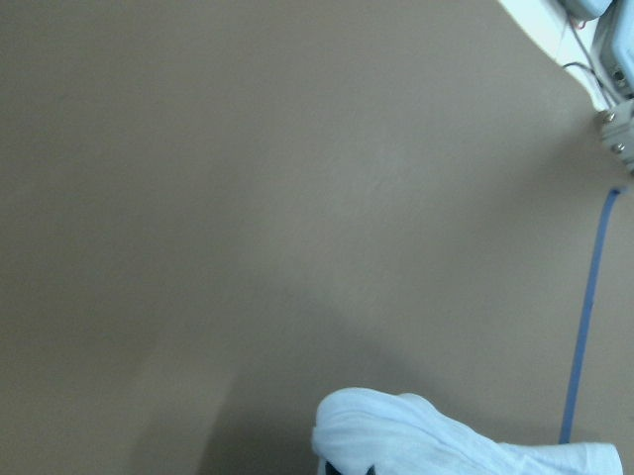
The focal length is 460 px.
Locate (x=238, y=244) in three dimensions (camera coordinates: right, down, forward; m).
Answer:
(-0.037, 0.002, 0.214)

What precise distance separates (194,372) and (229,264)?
0.160ft

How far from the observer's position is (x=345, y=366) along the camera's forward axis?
229mm

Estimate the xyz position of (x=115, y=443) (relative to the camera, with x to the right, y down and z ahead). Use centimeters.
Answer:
(-7.8, 7.8, 17.7)

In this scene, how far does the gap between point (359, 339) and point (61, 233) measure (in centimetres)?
14.3

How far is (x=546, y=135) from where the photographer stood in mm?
337

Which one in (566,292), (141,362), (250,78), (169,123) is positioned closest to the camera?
(141,362)

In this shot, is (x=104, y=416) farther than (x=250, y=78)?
No

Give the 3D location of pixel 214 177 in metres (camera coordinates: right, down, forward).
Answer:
(-0.048, -0.029, 0.213)

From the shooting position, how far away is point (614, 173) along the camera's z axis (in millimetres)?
373

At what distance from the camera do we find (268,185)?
226mm

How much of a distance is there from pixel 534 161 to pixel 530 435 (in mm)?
182

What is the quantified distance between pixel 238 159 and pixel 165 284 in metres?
0.068

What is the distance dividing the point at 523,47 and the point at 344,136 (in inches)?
7.46

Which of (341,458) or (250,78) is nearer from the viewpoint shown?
(341,458)

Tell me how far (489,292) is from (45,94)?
0.254m

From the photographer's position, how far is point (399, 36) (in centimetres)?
28.3

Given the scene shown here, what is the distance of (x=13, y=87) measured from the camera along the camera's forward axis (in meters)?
0.180

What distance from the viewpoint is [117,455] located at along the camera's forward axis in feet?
0.579

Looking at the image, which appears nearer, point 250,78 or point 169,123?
point 169,123

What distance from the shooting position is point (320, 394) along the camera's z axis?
0.726ft

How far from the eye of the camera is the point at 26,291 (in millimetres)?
172

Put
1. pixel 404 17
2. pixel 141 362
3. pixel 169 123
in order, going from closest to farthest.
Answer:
pixel 141 362
pixel 169 123
pixel 404 17
